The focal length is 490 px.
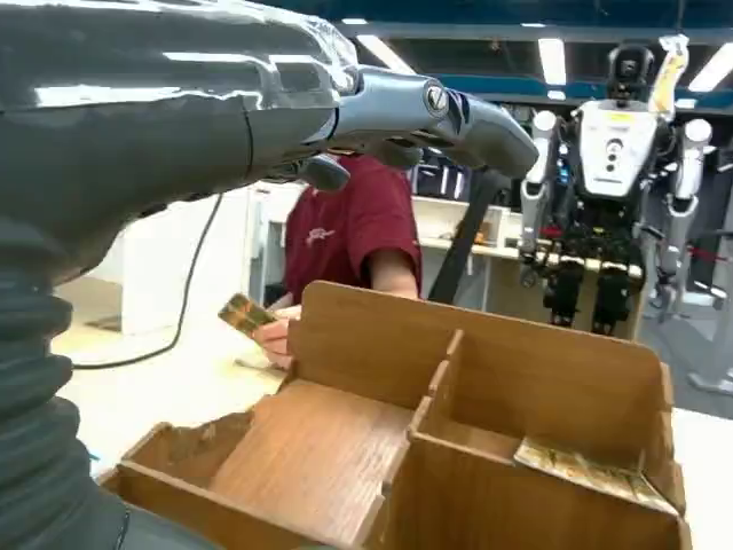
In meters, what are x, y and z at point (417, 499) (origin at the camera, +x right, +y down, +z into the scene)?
(0.021, 0.090, 0.195)

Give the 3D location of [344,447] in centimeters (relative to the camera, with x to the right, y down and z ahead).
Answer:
(-1.1, 8.8, 25.2)

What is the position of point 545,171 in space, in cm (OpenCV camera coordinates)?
(72.7, -42.0, 193.0)

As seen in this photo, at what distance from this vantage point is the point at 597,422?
233 millimetres

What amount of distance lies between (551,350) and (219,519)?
16.3 centimetres

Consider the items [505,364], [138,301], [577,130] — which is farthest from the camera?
[577,130]

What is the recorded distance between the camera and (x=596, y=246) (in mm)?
1877

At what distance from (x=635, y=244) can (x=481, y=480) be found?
1.92 m

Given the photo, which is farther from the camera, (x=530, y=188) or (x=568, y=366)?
(x=530, y=188)

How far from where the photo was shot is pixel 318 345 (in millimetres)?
297

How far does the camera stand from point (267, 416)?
0.27m

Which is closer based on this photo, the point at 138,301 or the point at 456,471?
the point at 456,471

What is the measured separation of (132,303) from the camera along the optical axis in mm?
571

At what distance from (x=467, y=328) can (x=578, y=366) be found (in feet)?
0.19

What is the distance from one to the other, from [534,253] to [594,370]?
1923 millimetres

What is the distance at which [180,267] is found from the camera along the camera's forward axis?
62.0cm

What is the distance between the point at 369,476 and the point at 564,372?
0.354 ft

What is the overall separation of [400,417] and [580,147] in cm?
180.0

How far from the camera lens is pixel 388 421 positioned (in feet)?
0.89

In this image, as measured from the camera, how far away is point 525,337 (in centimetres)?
24.2

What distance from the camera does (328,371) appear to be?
11.70 inches

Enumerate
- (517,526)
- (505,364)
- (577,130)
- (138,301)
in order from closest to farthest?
(517,526) < (505,364) < (138,301) < (577,130)

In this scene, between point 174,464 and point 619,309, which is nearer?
point 174,464
